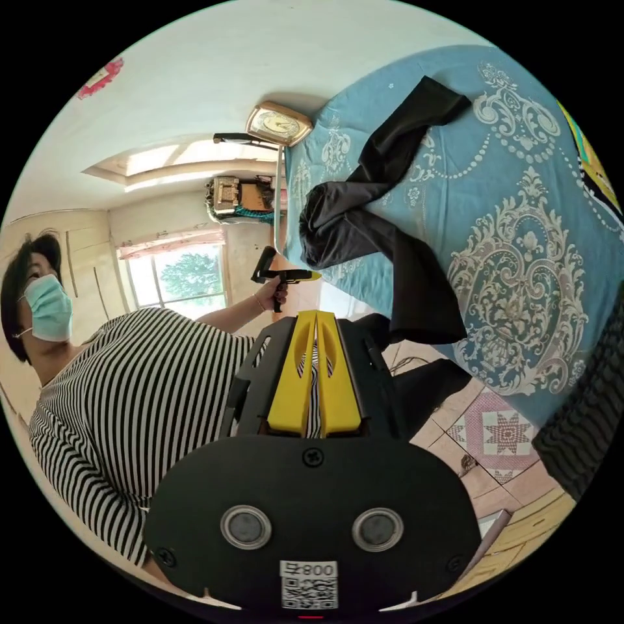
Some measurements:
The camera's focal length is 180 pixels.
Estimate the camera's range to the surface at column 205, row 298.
The surface at column 205, row 298 sits about 322.1 centimeters away.
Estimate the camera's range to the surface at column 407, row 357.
The surface at column 407, row 357 sits about 99.9 centimeters away.
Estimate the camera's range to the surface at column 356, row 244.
The surface at column 356, row 244 sits about 58.6 centimeters away.
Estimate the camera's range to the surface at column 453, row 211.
The surface at column 453, row 211 sits about 28.5 centimeters away.
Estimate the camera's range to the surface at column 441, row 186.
The surface at column 441, row 186 sits about 28.8 centimeters away.
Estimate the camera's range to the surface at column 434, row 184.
The surface at column 434, row 184 sits about 30.1 centimeters away.
